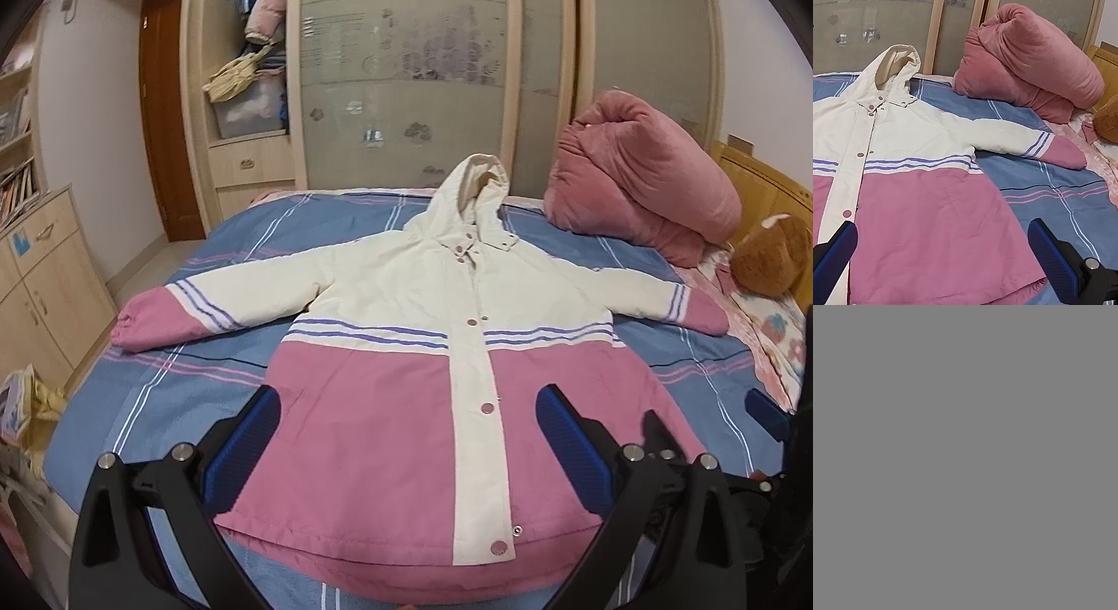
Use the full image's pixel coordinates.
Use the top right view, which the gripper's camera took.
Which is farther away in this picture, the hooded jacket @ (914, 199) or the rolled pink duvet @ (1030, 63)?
The rolled pink duvet.

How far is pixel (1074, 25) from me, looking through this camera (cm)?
105.2 centimetres.

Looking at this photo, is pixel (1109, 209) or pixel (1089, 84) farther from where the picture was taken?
Pixel (1089, 84).

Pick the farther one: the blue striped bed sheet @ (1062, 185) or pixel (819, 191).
The blue striped bed sheet @ (1062, 185).

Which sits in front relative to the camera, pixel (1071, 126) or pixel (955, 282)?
Pixel (955, 282).

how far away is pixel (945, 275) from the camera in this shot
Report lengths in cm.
23.1 centimetres.

